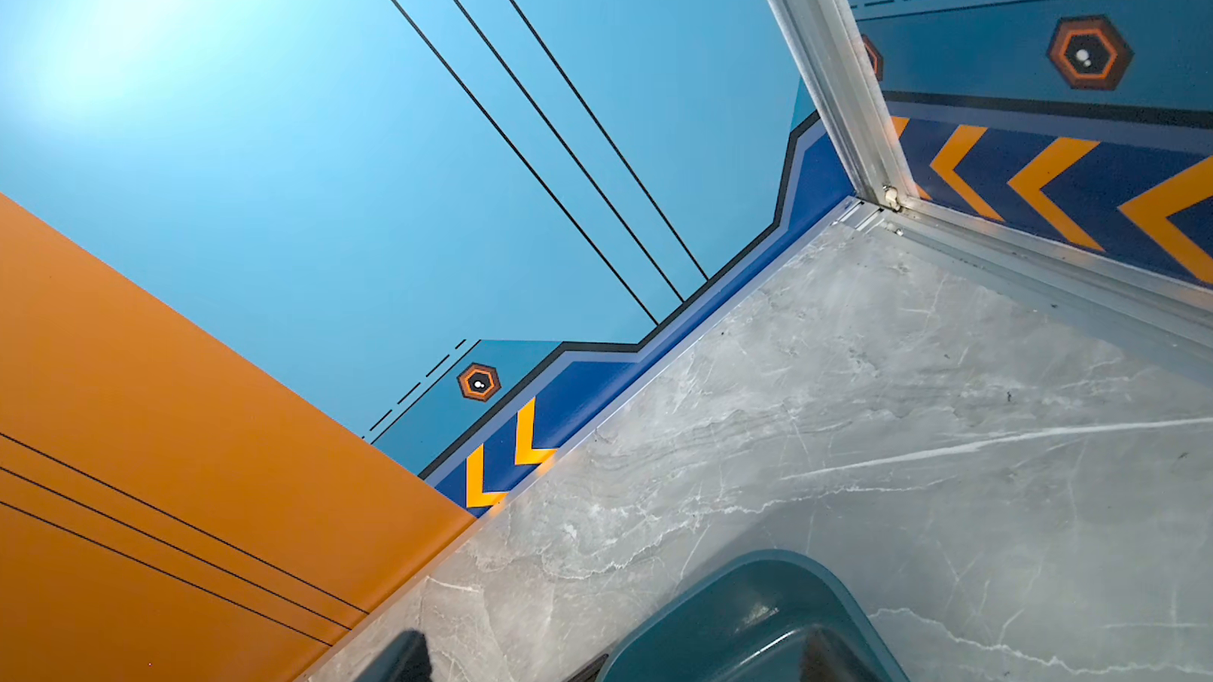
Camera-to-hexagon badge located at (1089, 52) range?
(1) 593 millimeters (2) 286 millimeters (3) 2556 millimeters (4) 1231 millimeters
2
